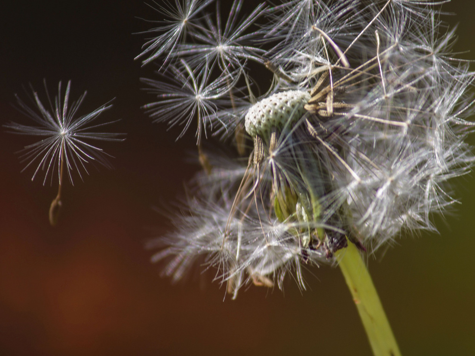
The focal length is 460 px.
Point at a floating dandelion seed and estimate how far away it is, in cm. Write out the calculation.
Position in the image: (61, 138)
Edge pixels: (56, 221), (58, 82)
Size in pixels = √((58 - 56)² + (221 - 82)²) = 139 px
Real size ≈ 1.6 cm
Depth = focal length · real size / size in pixels = 460 · 1.6 / 139 = 5.3 cm
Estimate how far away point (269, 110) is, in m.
0.046
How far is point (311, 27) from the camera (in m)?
0.055
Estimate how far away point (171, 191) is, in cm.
7.5
